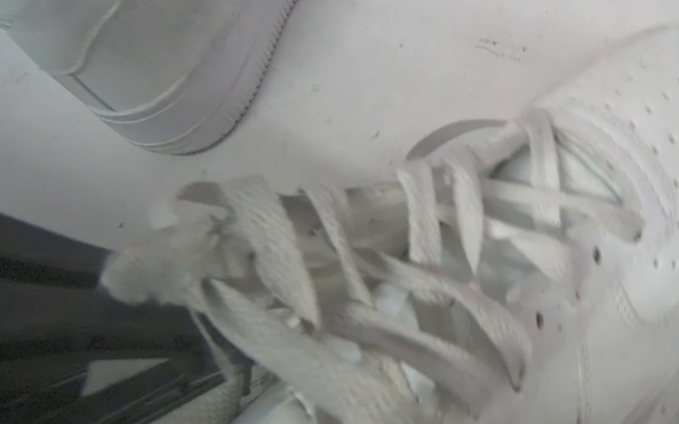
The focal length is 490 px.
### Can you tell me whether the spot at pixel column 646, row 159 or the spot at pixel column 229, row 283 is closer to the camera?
the spot at pixel column 229, row 283

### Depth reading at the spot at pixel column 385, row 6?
30.0 centimetres

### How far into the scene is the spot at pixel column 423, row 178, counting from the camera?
12.5 centimetres

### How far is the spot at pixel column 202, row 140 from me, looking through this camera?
29.1 centimetres

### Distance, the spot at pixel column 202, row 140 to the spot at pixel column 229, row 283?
20.1 centimetres

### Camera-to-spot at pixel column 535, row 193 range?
13.7 centimetres

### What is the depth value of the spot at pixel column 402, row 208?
12.1 centimetres

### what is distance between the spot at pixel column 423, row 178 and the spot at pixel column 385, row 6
20.5 centimetres

